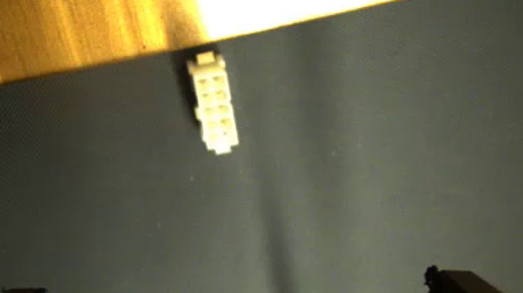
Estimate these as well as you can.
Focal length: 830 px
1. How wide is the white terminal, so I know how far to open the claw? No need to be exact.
1 cm
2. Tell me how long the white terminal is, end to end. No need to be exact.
3 cm
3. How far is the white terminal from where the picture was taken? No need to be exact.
26 cm
